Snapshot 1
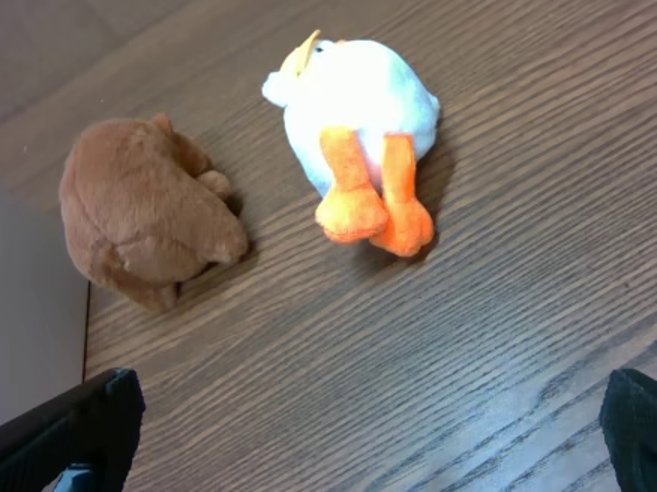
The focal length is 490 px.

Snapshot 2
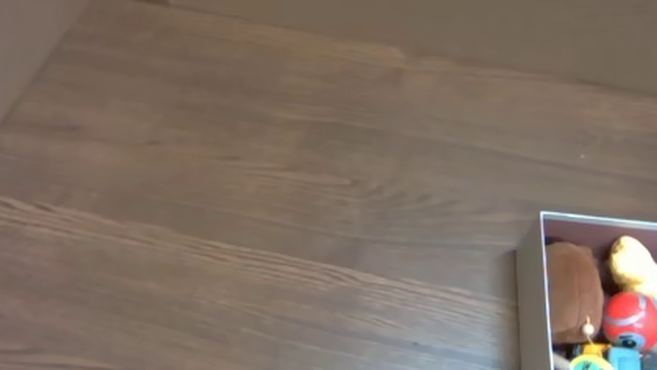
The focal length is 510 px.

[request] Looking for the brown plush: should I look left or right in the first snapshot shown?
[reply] left
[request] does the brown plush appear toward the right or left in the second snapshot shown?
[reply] right
